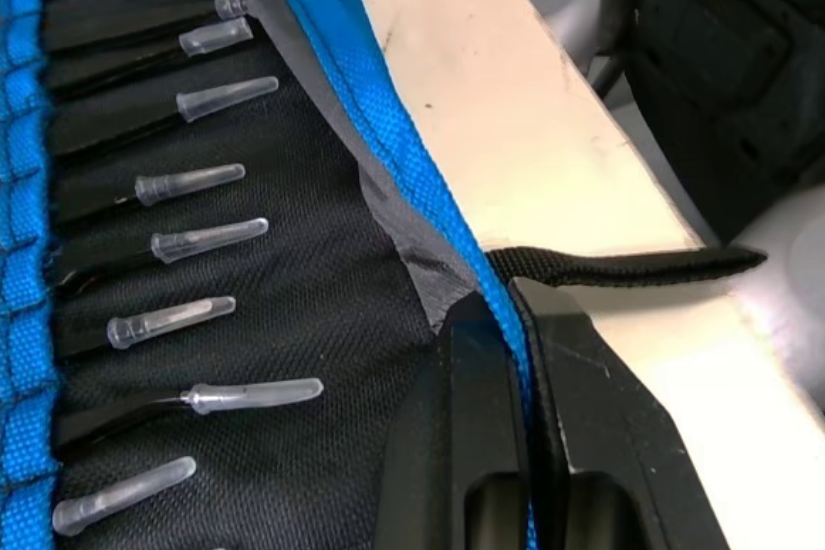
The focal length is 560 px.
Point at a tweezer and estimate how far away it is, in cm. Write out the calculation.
Position in the image: (67, 81)
Opposite edges: (45, 86), (252, 33)
Size in the image = √((252 − 45)² + (86 − 33)²) = 214 px
Physical size ≈ 5.6 cm
Depth = focal length × physical size / size in the image = 560 × 5.6 / 214 = 14.7 cm
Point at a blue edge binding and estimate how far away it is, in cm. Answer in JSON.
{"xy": [26, 475], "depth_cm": 10.3}
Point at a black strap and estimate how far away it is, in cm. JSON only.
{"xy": [554, 269], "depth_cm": 10.6}
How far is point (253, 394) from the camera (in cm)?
10.9
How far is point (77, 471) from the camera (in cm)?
10.6
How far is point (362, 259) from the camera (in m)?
0.12
